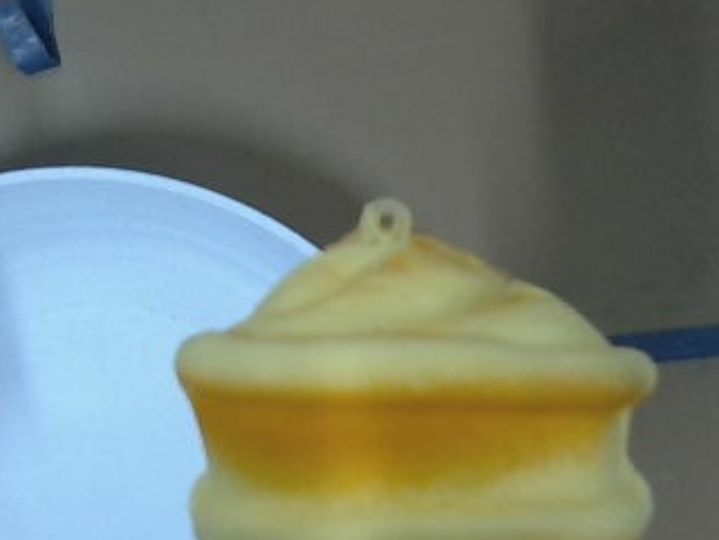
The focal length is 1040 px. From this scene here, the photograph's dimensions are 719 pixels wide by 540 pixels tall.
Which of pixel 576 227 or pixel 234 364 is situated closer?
pixel 234 364

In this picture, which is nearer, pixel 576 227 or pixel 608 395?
pixel 608 395

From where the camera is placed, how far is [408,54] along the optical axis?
0.284 m

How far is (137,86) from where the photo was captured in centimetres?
28.5

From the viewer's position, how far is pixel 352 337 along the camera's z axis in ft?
0.420

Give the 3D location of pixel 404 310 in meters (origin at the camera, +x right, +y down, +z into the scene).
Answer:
(0.006, 0.005, 0.133)

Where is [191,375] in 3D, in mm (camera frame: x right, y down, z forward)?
(-22, 14, 134)

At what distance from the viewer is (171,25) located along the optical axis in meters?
0.281

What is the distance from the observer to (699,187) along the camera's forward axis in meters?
0.293

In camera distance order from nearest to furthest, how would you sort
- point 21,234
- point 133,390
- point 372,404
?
point 372,404 < point 21,234 < point 133,390

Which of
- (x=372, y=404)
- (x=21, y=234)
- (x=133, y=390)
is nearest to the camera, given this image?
(x=372, y=404)

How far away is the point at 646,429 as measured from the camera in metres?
0.308

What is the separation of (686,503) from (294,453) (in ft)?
0.733

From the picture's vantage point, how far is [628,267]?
29.8cm

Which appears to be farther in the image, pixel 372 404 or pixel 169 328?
pixel 169 328

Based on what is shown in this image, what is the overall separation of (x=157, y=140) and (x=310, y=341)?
0.174 meters

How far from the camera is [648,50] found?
284mm

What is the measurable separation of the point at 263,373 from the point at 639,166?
7.58 inches

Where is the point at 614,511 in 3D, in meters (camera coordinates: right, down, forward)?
(0.033, 0.031, 0.132)

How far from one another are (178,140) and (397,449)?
0.182 m

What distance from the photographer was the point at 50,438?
0.302 meters

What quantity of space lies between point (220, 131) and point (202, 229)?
3.0 cm

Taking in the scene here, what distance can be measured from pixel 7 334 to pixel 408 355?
0.651 ft
